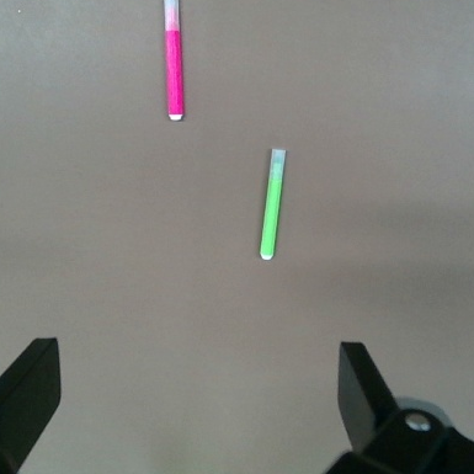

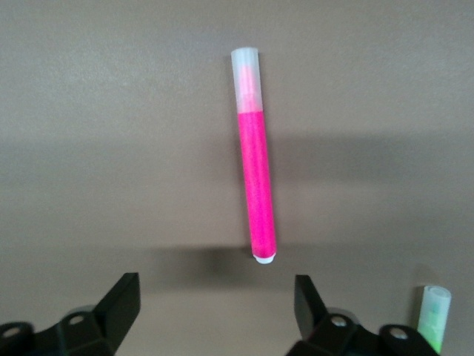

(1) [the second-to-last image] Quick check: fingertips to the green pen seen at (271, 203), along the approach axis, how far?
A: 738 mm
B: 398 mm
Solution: B
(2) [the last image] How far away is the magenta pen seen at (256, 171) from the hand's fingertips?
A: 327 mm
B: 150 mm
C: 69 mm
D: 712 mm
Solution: C
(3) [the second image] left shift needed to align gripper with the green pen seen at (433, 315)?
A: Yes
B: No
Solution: B
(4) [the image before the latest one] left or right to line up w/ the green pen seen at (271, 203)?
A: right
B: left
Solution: A
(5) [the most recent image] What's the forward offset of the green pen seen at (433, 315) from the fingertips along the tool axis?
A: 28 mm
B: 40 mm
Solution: A
